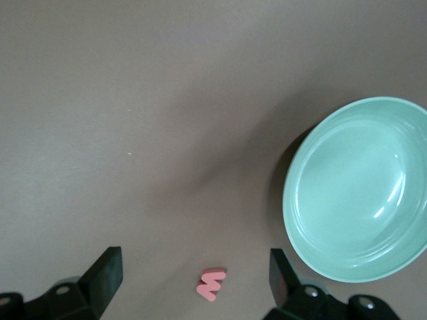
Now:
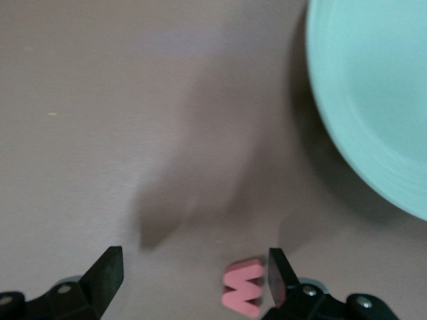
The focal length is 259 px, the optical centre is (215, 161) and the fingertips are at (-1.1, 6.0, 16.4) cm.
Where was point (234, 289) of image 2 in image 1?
[205, 283]
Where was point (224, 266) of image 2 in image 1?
[201, 269]
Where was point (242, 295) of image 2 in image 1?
[209, 288]
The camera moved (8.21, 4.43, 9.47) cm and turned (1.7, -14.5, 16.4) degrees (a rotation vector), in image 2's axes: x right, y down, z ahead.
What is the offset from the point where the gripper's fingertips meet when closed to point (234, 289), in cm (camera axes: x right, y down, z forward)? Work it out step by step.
Match in image 1: (205, 283)
Lens distortion: small
Corrected for the turn = (205, 283) rotated by (-1.7, 14.5, -16.4) degrees = (309, 286)
Parallax in x = 309 - 234 = 75 px
Pixels from centre = 309 - 215 = 94 px
Depth = (focal length * move right - pixels from centre * move ahead) / parallax = (259 * 8.21 - 94 * 9.47) / 75 = (2126.39 - 890.18) / 75 = 1236.21 / 75 = 16.5 cm
Right of the camera = (x - centre x) * depth / focal length = (234 - 215) * 16.5 / 259 = 1.2 cm
Down from the camera = (y - centre y) * depth / focal length = (289 - 161) * 16.5 / 259 = 8.2 cm
From the fingertips = (right, down, depth) - fingertips = (1.2, 8.2, 16.5) - (-1.1, 6.0, 16.4) = (2.3, 2.2, 0.1) cm
Between the fingers? no
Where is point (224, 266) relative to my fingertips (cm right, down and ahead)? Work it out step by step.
Match in image 1: (201, 269)
Lens distortion: small
Corrected for the turn = (201, 269) rotated by (-1.7, 14.5, -16.4) degrees = (301, 272)
Parallax in x = 301 - 224 = 77 px
Pixels from centre = 301 - 215 = 86 px
Depth = (focal length * move right - pixels from centre * move ahead) / parallax = (259 * 8.21 - 86 * 9.47) / 77 = (2126.39 - 814.42) / 77 = 1311.97 / 77 = 17.0 cm
Right of the camera = (x - centre x) * depth / focal length = (224 - 215) * 17.0 / 259 = 0.6 cm
Down from the camera = (y - centre y) * depth / focal length = (266 - 161) * 17.0 / 259 = 6.9 cm
From the fingertips = (right, down, depth) - fingertips = (0.6, 6.9, 17.0) - (-1.1, 6.0, 16.4) = (1.7, 0.9, 0.6) cm
Between the fingers? maybe
